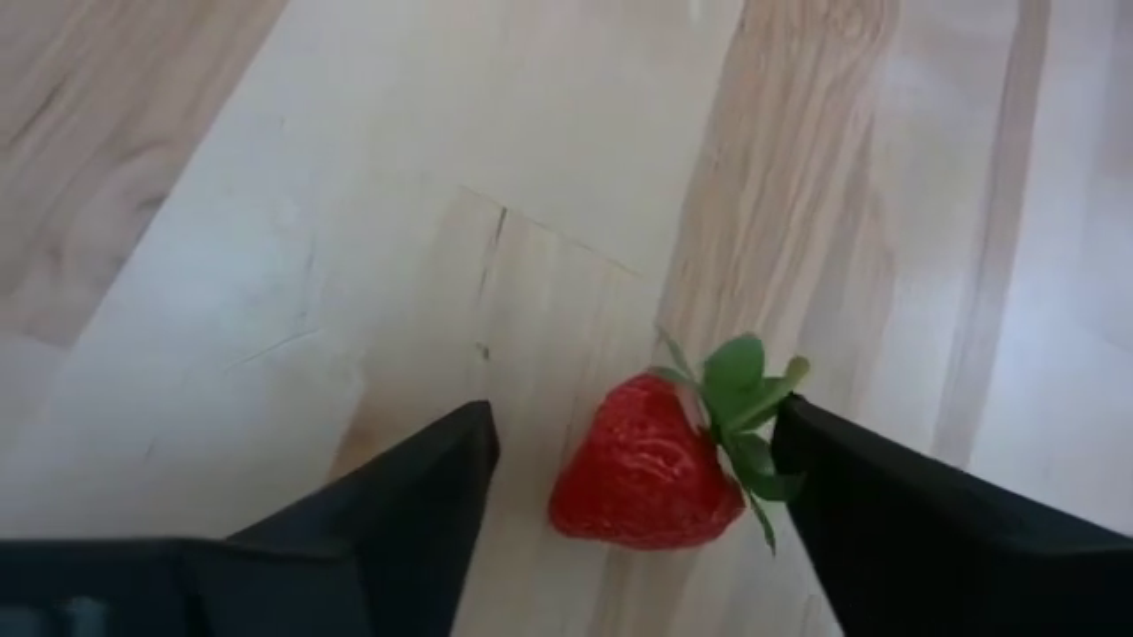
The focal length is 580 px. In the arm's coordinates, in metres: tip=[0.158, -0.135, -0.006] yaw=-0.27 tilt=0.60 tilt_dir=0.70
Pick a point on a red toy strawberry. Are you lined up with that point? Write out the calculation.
Red toy strawberry: at (647, 469)
Where the gripper would land, going straight down: (625, 423)
Error right in the image ≈ 0.000 m
Error up in the image ≈ -0.007 m
Image right, in the arm's axes = (cos(yaw), sin(yaw)) = (cos(-0.27), sin(-0.27)) = (0.964, -0.267)
Image up, in the arm's axes = (-sin(yaw), cos(yaw)) = (0.267, 0.964)
Move = error right × image right + error up × image up = 0.000 × (0.964, -0.267) + (-0.007) × (0.267, 0.964) = (-0.002, -0.007) m
Target = tip + move = (0.158, -0.135) + (-0.002, -0.007) = (0.156, -0.142) m
Length of the move = √((-0.002)² + (-0.007)²) = 0.007 m
Lined up (within 0.02 m)? 0.007 < 0.02, so yes
